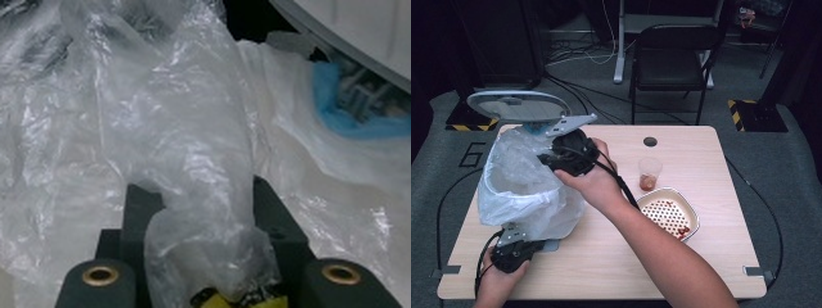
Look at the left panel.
Input: quick q: the point at (x=407, y=169) under 30 cm from the cam?
Output: yep
Input: need distance the point at (x=351, y=183) to the point at (x=409, y=98)
Output: 4.5 cm
Input: Along the viewing direction, how far away is the point at (x=351, y=183)?
Output: 20.1 cm
Input: Depth to the point at (x=298, y=77), please.
Output: 23.4 cm
Input: Is the point at (x=359, y=134) less than 10 cm away from where the picture was taken?
Output: nope
Input: please estimate depth for the point at (x=402, y=181)
Output: 19.3 cm
Input: Camera-to-point at (x=351, y=138) range?
Output: 21.0 cm
